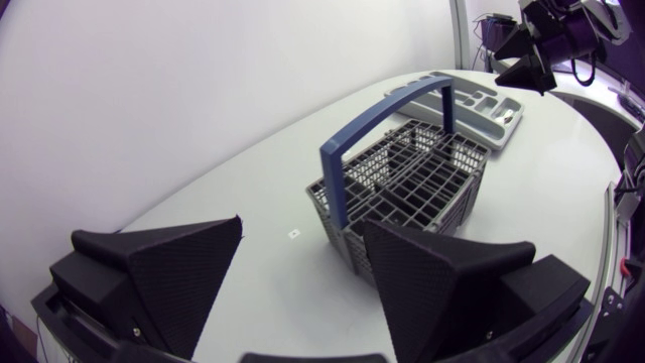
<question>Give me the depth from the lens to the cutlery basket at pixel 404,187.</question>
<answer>24.7 centimeters.</answer>
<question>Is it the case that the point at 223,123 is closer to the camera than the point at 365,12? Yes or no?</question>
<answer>Yes.</answer>
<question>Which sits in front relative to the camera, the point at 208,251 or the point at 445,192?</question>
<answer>The point at 208,251.</answer>
